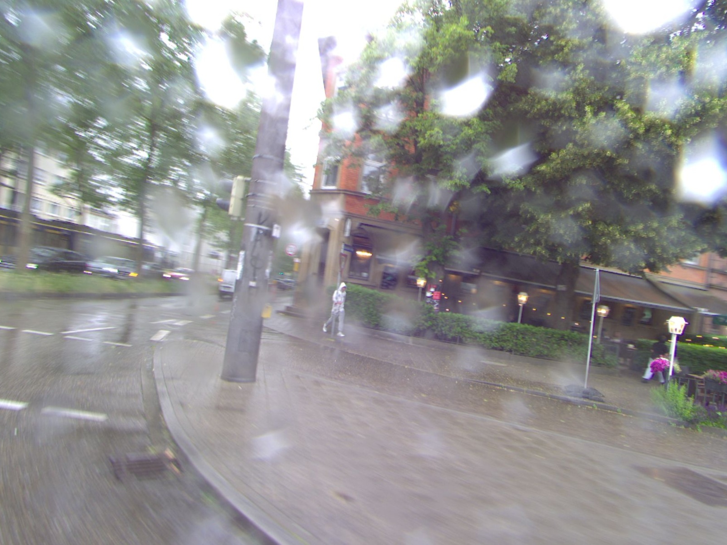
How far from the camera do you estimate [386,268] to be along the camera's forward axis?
2016 cm

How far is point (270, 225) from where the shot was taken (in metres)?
6.57

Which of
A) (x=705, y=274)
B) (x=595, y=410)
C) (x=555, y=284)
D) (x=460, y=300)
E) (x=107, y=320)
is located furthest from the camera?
(x=705, y=274)

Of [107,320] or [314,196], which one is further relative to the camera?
[314,196]

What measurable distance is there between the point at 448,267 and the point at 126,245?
3585 centimetres

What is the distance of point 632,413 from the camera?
9947mm

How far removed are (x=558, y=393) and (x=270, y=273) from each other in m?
7.92

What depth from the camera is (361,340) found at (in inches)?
591

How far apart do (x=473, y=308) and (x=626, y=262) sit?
966 centimetres

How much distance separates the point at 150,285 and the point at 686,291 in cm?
2829

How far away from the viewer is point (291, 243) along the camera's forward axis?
21.6m

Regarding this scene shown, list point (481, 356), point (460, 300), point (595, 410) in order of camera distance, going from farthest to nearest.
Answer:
1. point (460, 300)
2. point (481, 356)
3. point (595, 410)

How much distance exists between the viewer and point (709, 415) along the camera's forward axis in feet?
31.8

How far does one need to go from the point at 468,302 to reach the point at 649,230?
1032 centimetres

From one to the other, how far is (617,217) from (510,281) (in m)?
6.38

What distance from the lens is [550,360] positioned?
49.3 feet

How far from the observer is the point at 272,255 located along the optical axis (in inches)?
262

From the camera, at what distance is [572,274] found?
17050 millimetres

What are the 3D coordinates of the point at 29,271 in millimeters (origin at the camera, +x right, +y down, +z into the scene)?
(-11051, -26, 14779)

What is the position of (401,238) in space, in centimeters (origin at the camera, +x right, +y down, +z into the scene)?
(166, -143, 1976)

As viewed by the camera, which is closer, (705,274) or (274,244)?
(274,244)

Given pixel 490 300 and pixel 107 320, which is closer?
pixel 107 320

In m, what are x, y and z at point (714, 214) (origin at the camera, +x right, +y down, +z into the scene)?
(9.66, -1.55, 12.42)
